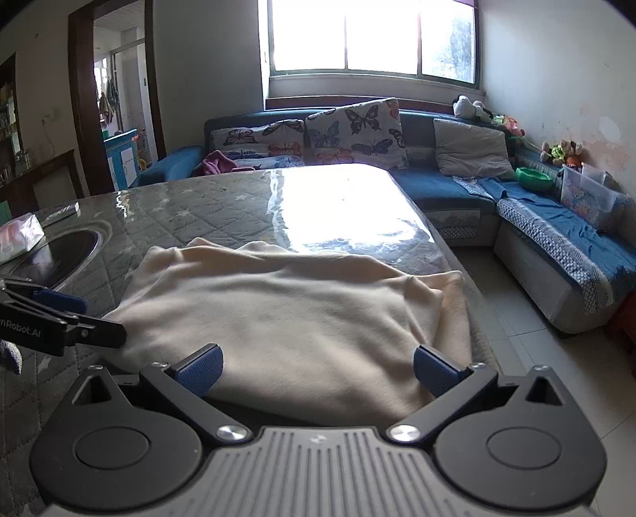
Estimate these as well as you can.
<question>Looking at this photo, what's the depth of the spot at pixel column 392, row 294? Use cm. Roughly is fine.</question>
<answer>22 centimeters.</answer>
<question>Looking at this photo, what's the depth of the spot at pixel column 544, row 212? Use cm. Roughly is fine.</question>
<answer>121 centimeters.</answer>
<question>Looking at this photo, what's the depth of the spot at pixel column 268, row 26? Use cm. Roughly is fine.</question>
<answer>191 centimeters.</answer>
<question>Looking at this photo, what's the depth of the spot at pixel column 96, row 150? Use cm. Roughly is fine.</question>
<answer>184 centimeters.</answer>
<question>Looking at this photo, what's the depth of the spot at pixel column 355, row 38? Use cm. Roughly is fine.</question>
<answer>208 centimeters.</answer>
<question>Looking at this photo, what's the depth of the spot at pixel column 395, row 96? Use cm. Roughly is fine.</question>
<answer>229 centimeters.</answer>
